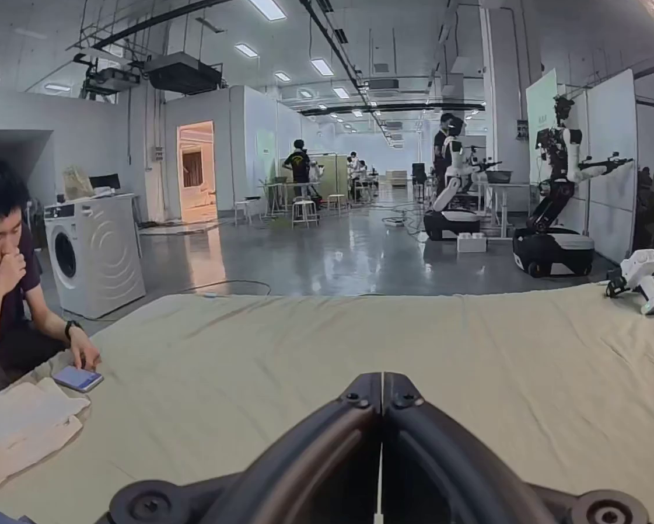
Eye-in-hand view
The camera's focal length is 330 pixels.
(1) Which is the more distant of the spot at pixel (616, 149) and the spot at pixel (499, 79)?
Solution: the spot at pixel (499, 79)
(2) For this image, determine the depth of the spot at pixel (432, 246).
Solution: 3.76 m
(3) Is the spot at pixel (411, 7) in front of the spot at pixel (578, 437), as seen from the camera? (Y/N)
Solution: N
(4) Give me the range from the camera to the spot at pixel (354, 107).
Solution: 6.63 m
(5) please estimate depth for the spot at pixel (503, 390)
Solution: 0.51 m
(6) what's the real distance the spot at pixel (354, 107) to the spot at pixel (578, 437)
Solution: 7.24 m
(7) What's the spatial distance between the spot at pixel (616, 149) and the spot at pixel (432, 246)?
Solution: 2.30 m
